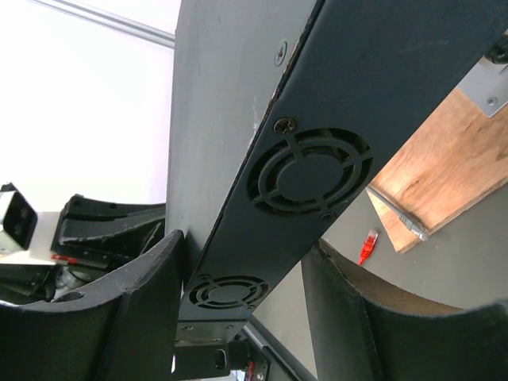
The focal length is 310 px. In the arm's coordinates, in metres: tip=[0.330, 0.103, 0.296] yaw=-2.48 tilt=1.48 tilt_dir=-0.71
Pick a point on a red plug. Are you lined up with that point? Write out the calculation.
Red plug: at (367, 248)
Spot straight below the gripper: (246, 235)
Gap right in the image ≈ -0.183 m, ignoring height (the point only appears right of the landing spot because of the viewpoint)
Gap up in the image ≈ 0.086 m, ignoring height (the point only appears below the landing spot because of the viewpoint)
Image right, in the arm's axes = (cos(yaw), sin(yaw)) = (cos(-2.48), sin(-2.48)) = (-0.789, -0.614)
Image up, in the arm's axes = (-sin(yaw), cos(yaw)) = (0.614, -0.789)
Move = gap right × image right + gap up × image up = -0.183 × (-0.789, -0.614) + 0.086 × (0.614, -0.789) = (0.197, 0.045) m
Goal = tip + move = (0.330, 0.103) + (0.197, 0.045) = (0.527, 0.148) m
Length of the move = √(0.197² + 0.045²) = 0.202 m
Lined up (within 0.02 m)? 0.202 ≥ 0.02, so no
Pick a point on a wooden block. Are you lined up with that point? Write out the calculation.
Wooden block: at (452, 163)
Spot straight below the gripper: (246, 235)
Gap right in the image ≈ -0.030 m, ignoring height (the point only appears right of the landing spot because of the viewpoint)
Gap up in the image ≈ 0.137 m
Image right, in the arm's axes = (cos(yaw), sin(yaw)) = (cos(-2.48), sin(-2.48)) = (-0.789, -0.614)
Image up, in the arm's axes = (-sin(yaw), cos(yaw)) = (0.614, -0.789)
Move = gap right × image right + gap up × image up = -0.030 × (-0.789, -0.614) + 0.137 × (0.614, -0.789) = (0.108, -0.090) m
Goal = tip + move = (0.330, 0.103) + (0.108, -0.090) = (0.438, 0.013) m
Length of the move = √(0.108² + (-0.090)²) = 0.141 m
Lined up (within 0.02 m)? 0.141 ≥ 0.02, so no
